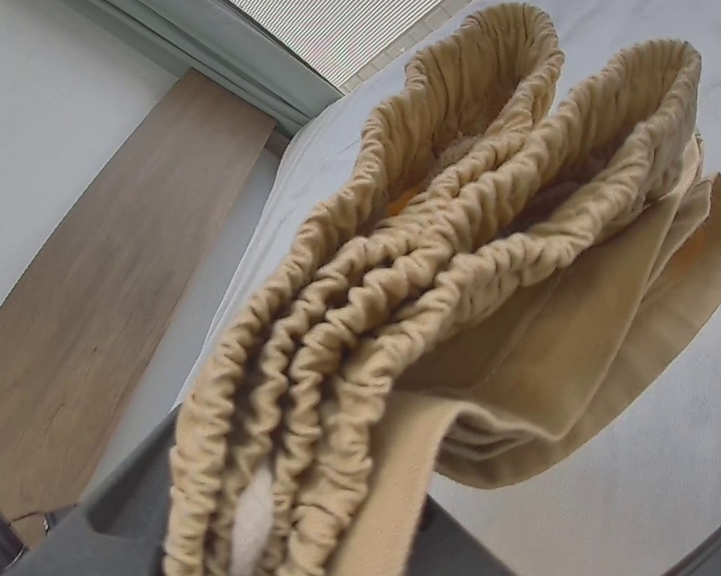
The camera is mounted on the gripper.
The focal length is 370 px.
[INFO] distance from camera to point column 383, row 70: 984 mm.
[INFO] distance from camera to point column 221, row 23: 897 mm.
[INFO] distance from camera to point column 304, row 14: 959 mm.
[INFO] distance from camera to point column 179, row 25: 877 mm.
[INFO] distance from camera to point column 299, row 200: 926 mm.
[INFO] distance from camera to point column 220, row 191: 1064 mm.
